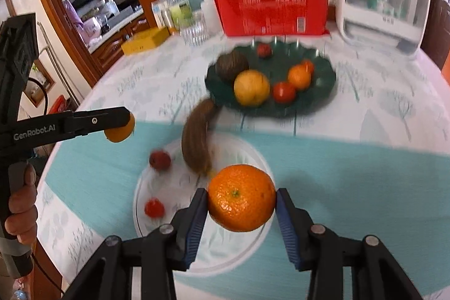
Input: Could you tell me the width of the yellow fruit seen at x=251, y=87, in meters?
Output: 0.056 meters
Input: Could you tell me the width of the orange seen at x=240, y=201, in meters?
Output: 0.042 meters
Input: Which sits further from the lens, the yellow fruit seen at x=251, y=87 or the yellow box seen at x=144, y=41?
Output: the yellow box
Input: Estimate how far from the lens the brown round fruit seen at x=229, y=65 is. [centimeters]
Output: 30.0 centimeters
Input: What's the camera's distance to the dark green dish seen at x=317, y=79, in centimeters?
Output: 30.2 centimeters
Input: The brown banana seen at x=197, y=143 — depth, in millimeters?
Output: 247 millimeters
